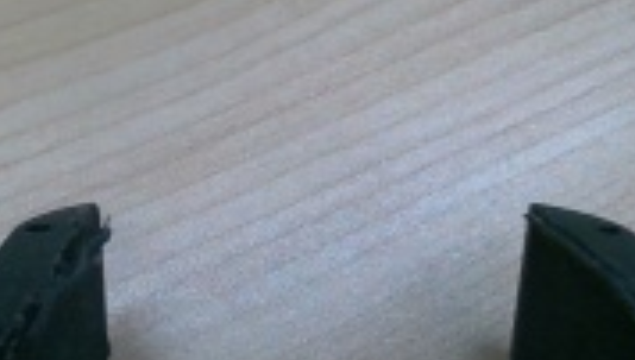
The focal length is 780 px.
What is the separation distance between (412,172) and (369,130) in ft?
0.034

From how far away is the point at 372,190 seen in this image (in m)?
0.122

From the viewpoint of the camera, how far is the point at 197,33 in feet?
0.449

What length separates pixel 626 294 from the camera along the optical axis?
0.076m

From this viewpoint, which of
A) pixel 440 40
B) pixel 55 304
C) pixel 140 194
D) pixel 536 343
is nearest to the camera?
pixel 55 304

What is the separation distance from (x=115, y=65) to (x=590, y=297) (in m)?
0.086

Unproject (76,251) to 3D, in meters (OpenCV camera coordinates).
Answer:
(-0.026, 0.008, 0.081)

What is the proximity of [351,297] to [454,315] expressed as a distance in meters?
0.015

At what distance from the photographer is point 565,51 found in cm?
14.1

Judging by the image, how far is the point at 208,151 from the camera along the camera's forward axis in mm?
124

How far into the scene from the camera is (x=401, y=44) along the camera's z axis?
0.139 metres

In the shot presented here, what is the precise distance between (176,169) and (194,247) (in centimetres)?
1.4

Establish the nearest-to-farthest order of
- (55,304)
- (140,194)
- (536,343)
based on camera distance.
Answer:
(55,304) < (536,343) < (140,194)

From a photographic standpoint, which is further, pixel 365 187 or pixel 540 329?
pixel 365 187

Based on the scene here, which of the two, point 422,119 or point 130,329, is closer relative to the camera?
point 130,329

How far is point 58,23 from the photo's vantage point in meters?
0.136

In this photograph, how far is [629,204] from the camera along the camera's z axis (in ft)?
0.409

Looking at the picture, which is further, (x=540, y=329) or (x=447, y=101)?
(x=447, y=101)

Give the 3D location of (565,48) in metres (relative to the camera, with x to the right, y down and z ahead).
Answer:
(0.043, -0.023, 0.141)

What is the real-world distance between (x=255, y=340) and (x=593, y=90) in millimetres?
73

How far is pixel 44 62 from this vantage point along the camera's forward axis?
131mm

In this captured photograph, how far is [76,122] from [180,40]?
24 millimetres

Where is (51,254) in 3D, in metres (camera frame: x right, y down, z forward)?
(-0.027, 0.008, 0.077)
